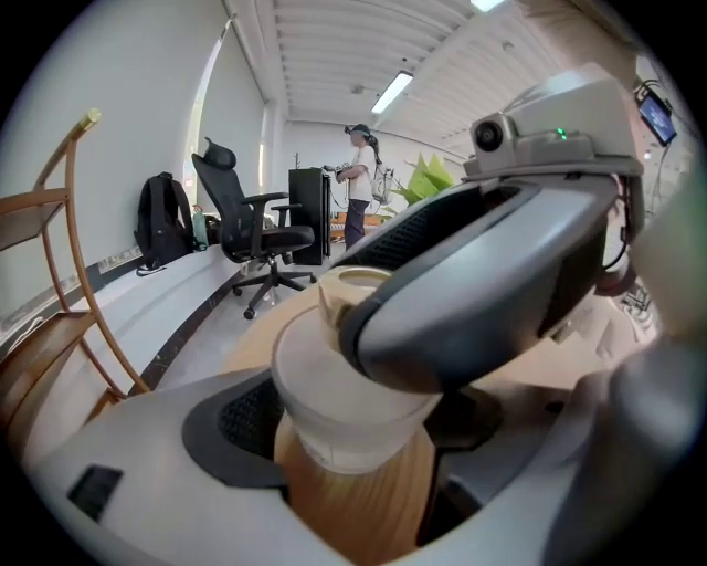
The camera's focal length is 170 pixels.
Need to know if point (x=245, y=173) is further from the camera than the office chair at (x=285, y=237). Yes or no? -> yes
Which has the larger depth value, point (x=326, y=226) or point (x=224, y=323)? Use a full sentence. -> When point (x=326, y=226) and point (x=224, y=323) are compared by camera distance, the farther is point (x=326, y=226).
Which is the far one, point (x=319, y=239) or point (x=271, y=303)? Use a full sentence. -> From the camera's viewpoint, the farther of point (x=319, y=239) and point (x=271, y=303) is point (x=319, y=239).
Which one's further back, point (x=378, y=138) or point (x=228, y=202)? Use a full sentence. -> Checking point (x=378, y=138) against point (x=228, y=202), the farther from the camera turns out to be point (x=378, y=138).
